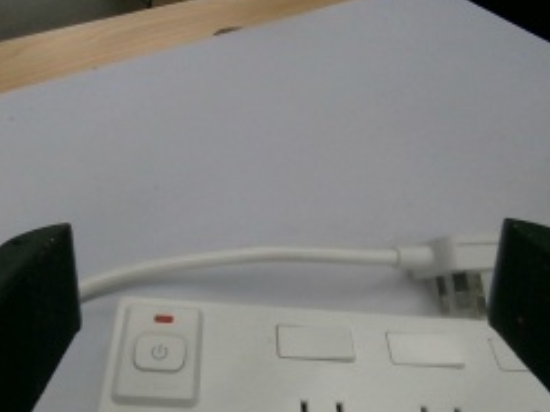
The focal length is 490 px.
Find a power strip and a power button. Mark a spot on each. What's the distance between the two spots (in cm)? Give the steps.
Power strip: pixel (259, 393), depth ≈ 16.9 cm
Power button: pixel (159, 348), depth ≈ 17.3 cm
Gap in the image plane ≈ 3.8 cm
Depth gap = 17.3 − 16.9 = 0.4 cm
Distance = √(gap in the image plane² + depth gap²) = √(3.8² + 0.4²) = 3.8 cm
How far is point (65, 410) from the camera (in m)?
0.18
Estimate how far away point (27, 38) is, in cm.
38.6
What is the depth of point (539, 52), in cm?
44.3
